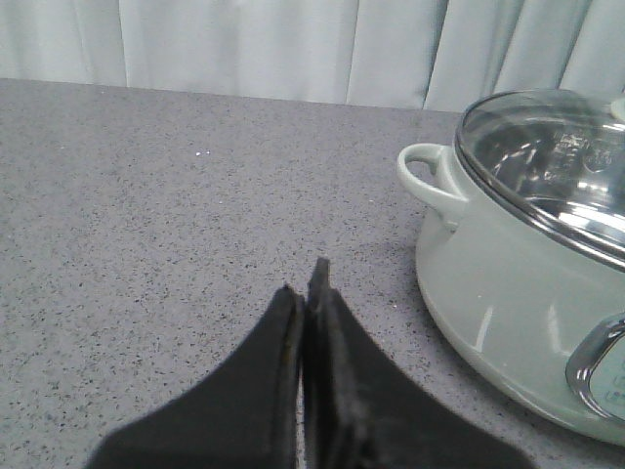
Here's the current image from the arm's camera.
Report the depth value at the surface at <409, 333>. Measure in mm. 357 mm
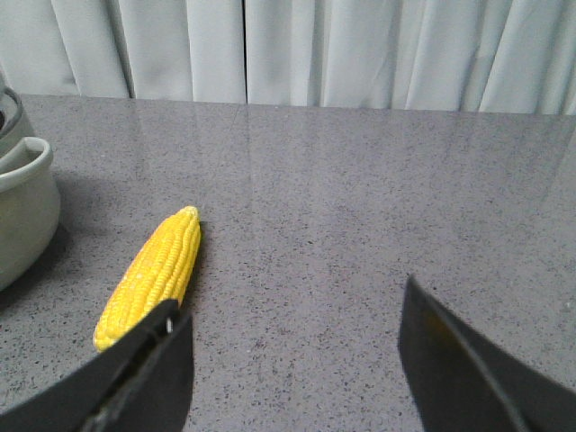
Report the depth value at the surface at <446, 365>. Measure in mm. 87 mm
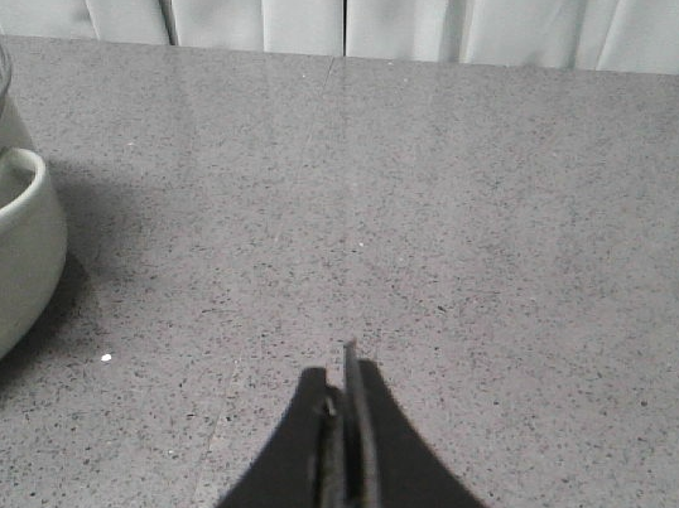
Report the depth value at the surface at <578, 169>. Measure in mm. 528 mm
